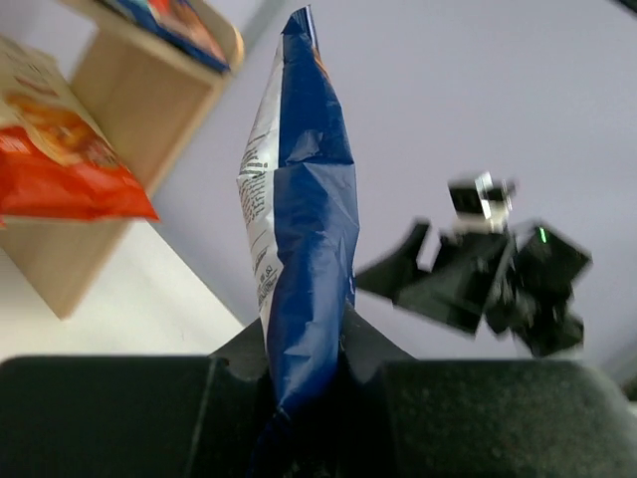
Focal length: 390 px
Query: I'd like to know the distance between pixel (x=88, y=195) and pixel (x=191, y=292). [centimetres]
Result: Roughly 46 cm.
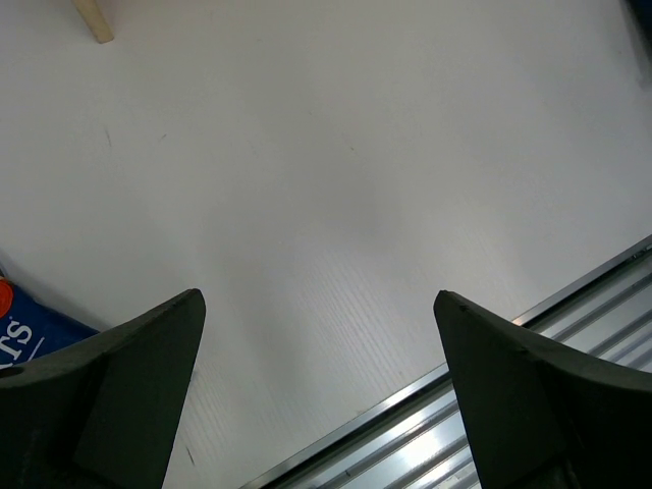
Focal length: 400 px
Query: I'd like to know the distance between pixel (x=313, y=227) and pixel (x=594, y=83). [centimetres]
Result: Roughly 35 cm.
